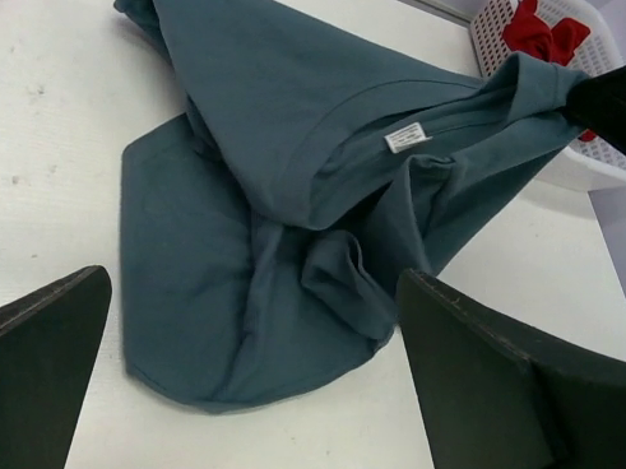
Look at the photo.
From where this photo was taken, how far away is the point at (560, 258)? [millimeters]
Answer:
723 mm
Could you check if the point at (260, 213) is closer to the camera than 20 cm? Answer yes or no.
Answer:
No
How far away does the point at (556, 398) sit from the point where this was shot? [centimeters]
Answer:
7.3 cm
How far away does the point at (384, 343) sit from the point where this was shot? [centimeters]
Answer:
45.9 cm
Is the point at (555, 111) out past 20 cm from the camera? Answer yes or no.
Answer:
Yes
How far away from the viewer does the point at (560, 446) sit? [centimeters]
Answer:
7.3 cm
